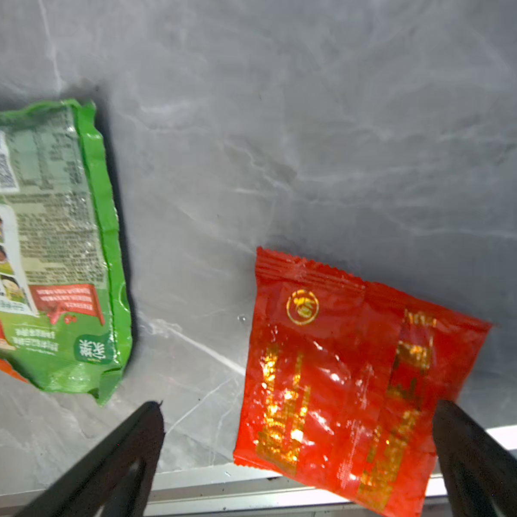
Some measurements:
If a person has spotted the red snack located at (359, 354), is looking rightward in the picture the right advice for finding the green snack located at (17, 166)? Format: JSON

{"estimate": "no"}

Quick one: tapping the green snack located at (17, 166) to move it farther from the red snack located at (359, 354). left or right side, as seen in the image? Format: JSON

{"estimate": "right"}

